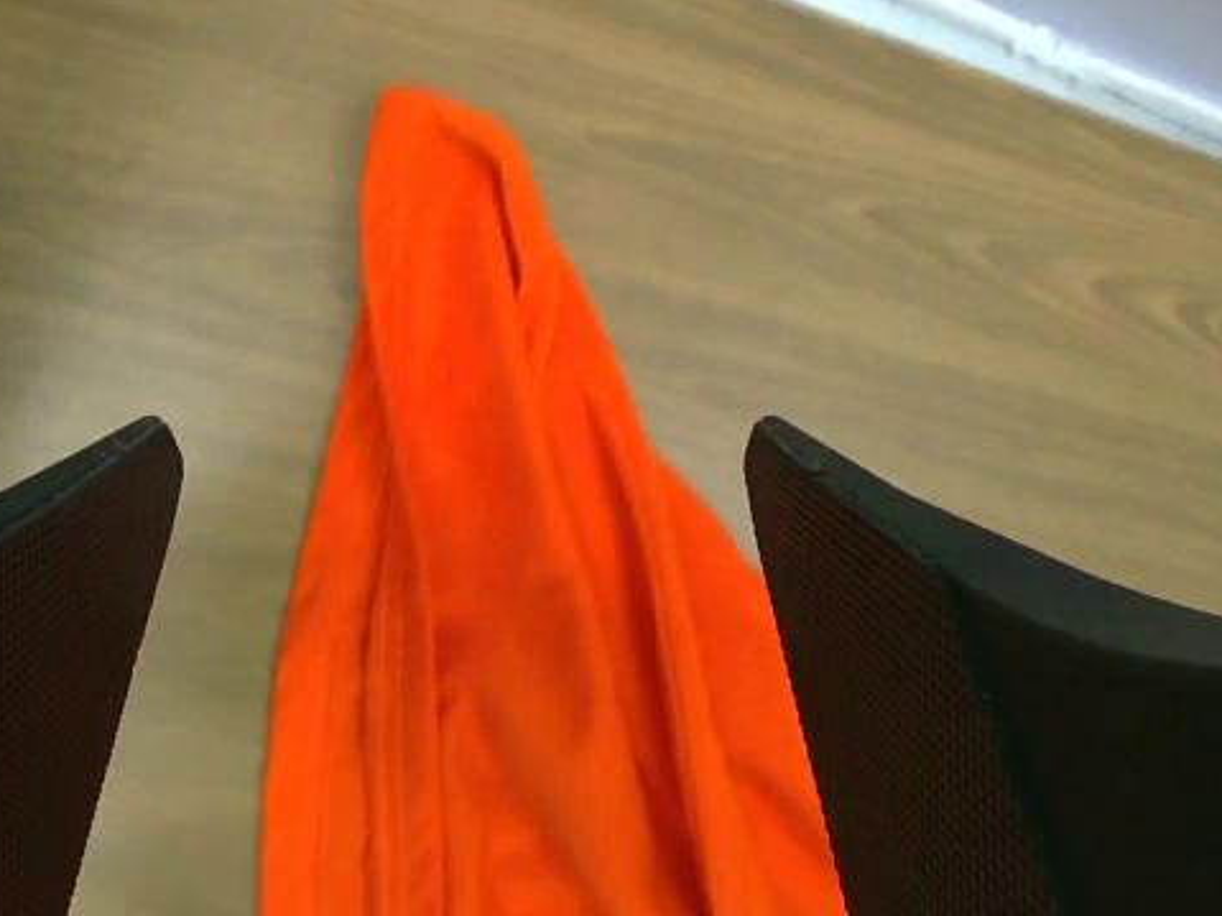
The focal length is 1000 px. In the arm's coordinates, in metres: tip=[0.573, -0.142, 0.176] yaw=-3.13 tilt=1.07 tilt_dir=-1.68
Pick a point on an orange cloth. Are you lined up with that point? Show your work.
Orange cloth: at (534, 713)
Going straight down, the gripper lands at: (367, 471)
Gap right in the picture ≈ 0.049 m
Gap up in the picture ≈ -0.068 m
Picture right, in the arm's axes = (cos(yaw), sin(yaw)) = (cos(-3.13), sin(-3.13)) = (-1.000, -0.012)
Picture up, in the arm's axes = (-sin(yaw), cos(yaw)) = (0.012, -1.000)
Move = gap right × picture right + gap up × picture up = 0.049 × (-1.000, -0.012) + (-0.068) × (0.012, -1.000) = (-0.050, 0.067) m
Target = tip + move = (0.573, -0.142) + (-0.050, 0.067) = (0.523, -0.075) m
Distance to move = √((-0.050)² + 0.067²) = 0.084 m
Lined up (within 0.02 m)? 0.084 ≥ 0.02, so no
